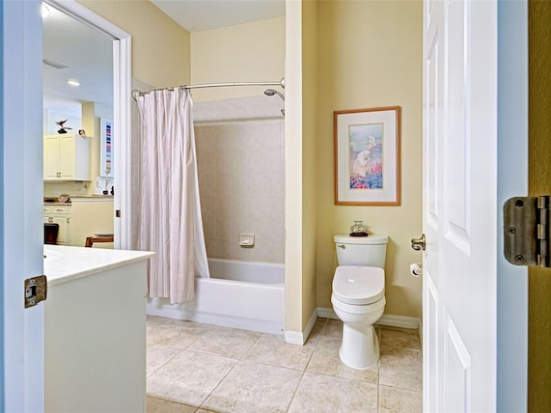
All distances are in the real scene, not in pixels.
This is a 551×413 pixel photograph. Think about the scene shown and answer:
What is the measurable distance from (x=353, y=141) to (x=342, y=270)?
1.06 m

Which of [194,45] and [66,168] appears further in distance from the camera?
[66,168]

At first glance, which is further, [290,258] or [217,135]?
[217,135]

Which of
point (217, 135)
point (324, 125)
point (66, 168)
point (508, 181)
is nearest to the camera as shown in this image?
point (508, 181)

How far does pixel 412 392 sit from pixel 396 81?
214 cm

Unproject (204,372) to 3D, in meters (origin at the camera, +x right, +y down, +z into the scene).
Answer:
(-0.42, 0.97, 1.84)

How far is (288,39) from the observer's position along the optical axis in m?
2.14

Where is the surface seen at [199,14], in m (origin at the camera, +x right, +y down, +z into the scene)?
(-0.71, -1.78, 2.93)

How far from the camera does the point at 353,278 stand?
2139 mm

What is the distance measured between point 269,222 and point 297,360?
1.38m

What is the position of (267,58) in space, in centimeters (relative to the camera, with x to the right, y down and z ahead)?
(-7, -141, 300)

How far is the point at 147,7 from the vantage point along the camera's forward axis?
2.69m

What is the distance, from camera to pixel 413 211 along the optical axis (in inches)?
97.2

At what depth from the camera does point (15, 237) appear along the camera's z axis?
0.58m

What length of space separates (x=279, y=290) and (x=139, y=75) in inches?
82.8

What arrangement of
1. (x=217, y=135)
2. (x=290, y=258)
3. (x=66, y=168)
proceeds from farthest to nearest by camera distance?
1. (x=66, y=168)
2. (x=217, y=135)
3. (x=290, y=258)

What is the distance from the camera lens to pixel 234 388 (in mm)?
1691

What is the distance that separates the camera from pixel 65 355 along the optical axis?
3.13 feet

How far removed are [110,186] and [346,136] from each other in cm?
481

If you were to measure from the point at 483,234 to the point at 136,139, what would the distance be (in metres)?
2.72

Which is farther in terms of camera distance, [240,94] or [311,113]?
[240,94]

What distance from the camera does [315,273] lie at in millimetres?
2646

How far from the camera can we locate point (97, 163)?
5579mm
